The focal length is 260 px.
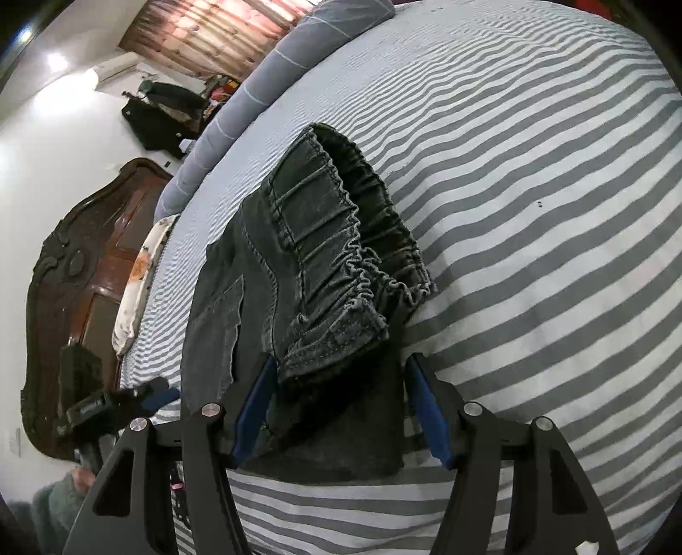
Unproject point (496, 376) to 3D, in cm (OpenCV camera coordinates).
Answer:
(6.1, 3.3, 8.4)

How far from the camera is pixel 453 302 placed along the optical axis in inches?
4.20

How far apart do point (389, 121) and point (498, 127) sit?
105 mm

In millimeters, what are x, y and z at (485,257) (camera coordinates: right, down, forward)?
(65, -15, 103)

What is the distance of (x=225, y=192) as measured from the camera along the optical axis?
0.491m

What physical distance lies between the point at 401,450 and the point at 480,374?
4.8 centimetres

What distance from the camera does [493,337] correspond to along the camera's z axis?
0.090 metres

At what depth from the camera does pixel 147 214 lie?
1.403m

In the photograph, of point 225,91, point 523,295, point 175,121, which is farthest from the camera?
point 225,91

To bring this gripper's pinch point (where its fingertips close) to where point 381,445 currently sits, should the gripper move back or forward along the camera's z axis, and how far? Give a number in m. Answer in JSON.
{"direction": "back", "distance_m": 0.030}

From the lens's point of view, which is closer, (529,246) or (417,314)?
(529,246)

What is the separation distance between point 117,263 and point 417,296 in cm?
174.4

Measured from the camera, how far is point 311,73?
1.965ft

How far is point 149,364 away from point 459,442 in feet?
2.068

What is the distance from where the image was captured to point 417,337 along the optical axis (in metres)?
0.113

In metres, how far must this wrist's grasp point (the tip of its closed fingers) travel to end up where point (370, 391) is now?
0.026

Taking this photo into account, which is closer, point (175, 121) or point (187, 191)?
point (187, 191)

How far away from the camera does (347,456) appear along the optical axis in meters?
0.105

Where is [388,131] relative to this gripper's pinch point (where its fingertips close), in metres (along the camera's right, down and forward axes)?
(0.041, -0.167, 0.056)

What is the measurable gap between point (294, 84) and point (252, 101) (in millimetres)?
180

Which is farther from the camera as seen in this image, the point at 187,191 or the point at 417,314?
the point at 187,191

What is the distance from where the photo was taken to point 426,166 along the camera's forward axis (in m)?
0.144

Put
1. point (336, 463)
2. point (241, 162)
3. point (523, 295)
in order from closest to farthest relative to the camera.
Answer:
point (523, 295)
point (336, 463)
point (241, 162)

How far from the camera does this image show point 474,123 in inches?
5.11

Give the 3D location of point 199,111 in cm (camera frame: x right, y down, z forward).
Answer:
(-128.4, -165.6, 176.0)

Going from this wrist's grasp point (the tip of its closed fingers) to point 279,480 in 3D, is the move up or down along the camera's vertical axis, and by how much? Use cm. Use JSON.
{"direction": "down", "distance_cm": 8.8}

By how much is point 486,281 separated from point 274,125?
1.875 ft
